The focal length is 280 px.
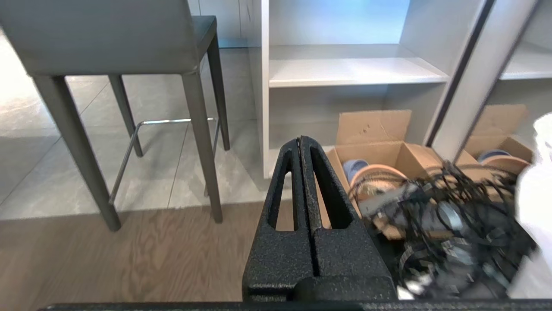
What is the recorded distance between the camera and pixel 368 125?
3.007 ft

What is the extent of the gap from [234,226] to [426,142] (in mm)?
739

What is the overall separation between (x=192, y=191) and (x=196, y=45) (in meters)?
0.616

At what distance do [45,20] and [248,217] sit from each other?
2.469 ft

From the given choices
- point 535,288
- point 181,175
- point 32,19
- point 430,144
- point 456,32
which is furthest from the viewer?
point 181,175

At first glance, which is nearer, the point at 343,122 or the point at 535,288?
the point at 535,288

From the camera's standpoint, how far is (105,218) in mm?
902

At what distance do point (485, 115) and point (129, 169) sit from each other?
1393 mm

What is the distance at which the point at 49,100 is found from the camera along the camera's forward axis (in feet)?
2.181

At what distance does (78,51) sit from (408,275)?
2.675ft

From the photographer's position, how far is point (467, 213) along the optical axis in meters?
0.580

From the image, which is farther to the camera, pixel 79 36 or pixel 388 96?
pixel 388 96

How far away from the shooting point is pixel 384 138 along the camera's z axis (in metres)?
0.952

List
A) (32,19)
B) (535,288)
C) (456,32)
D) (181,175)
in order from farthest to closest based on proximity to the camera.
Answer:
(181,175)
(456,32)
(32,19)
(535,288)

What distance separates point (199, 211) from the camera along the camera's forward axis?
39.87 inches

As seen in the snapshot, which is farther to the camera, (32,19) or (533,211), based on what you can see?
(32,19)

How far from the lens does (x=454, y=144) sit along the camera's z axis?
877mm

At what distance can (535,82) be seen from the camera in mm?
1043

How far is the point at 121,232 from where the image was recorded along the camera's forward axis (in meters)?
0.937

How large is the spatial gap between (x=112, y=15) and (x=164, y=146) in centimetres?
82.0

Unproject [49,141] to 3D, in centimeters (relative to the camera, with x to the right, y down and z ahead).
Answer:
(-110.1, -6.5, 132.7)

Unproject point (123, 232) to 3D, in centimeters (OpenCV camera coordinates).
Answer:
(-52.4, 26.0, 93.7)

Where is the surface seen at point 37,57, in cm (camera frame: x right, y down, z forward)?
(-52.2, -21.2, 60.0)
